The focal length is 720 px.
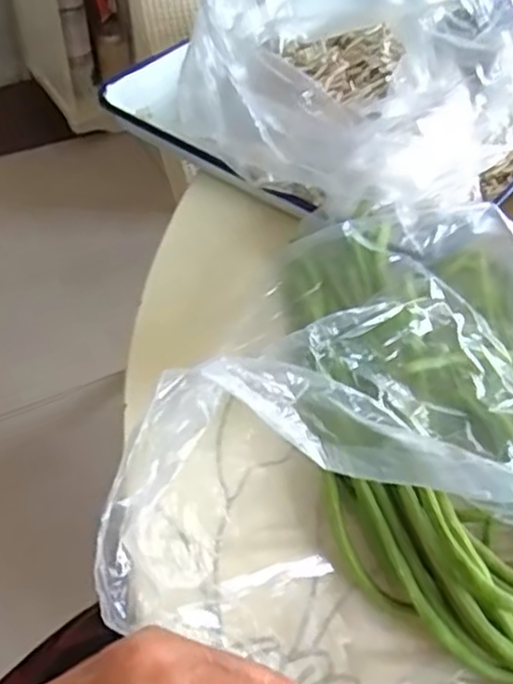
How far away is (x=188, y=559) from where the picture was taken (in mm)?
378

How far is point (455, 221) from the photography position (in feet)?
1.583

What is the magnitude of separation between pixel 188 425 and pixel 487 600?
16.9 cm

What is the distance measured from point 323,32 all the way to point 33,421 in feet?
2.756

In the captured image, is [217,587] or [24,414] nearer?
[217,587]

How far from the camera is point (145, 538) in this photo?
371mm

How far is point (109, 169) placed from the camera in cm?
172.5

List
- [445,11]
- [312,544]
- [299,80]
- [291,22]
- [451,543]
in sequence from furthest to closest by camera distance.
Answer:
[291,22] > [445,11] > [299,80] > [312,544] > [451,543]

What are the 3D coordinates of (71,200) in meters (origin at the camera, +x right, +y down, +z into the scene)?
(-0.428, -0.329, 1.708)

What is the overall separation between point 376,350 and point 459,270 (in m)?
0.138

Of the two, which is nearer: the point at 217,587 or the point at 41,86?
the point at 217,587

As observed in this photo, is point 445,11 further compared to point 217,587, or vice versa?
point 445,11

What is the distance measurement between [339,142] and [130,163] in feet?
4.165

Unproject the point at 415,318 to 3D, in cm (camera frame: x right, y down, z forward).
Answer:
(9.4, -1.4, 42.2)

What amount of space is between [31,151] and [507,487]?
1.662 meters

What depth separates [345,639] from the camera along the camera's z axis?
36.3 cm

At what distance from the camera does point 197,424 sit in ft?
1.244

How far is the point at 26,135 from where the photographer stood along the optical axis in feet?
5.854

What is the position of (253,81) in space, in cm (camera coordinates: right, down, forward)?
(-0.1, -17.9, 49.9)

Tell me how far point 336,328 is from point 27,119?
1582 millimetres

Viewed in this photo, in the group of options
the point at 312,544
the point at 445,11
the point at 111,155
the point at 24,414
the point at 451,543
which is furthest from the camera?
the point at 111,155

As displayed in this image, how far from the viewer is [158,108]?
0.692 m

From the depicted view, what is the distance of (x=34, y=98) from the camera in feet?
5.957
